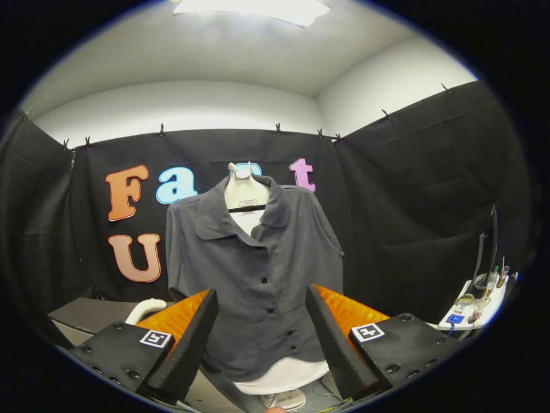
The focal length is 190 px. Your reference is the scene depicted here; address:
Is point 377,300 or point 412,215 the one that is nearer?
point 412,215

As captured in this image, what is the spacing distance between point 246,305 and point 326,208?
1099mm

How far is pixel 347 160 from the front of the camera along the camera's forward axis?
58.00 inches

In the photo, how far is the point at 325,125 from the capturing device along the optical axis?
6.976 ft

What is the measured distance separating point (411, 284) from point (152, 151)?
6.560 ft

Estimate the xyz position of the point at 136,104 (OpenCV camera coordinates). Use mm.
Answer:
(-1416, -1282, 1272)

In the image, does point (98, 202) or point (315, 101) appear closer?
point (98, 202)

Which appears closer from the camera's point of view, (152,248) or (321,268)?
(321,268)

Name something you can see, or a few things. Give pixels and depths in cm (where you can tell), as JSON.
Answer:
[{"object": "white mannequin torso", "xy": [244, 191], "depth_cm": 48.9}, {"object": "white tray", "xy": [468, 310]}, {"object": "dark grey button-up shirt", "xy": [255, 269], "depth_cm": 41.9}]

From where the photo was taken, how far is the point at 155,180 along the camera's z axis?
0.995 metres

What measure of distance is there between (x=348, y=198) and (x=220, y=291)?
133.4 cm

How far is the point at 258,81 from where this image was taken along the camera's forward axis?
1887 mm

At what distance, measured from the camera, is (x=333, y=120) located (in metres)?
2.004

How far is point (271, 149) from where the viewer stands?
1.328 metres

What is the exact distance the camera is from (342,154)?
59.75 inches

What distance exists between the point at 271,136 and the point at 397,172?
38.20 inches

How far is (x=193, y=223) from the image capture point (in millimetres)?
415

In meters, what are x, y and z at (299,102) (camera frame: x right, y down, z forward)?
(0.354, -1.559, 2.089)
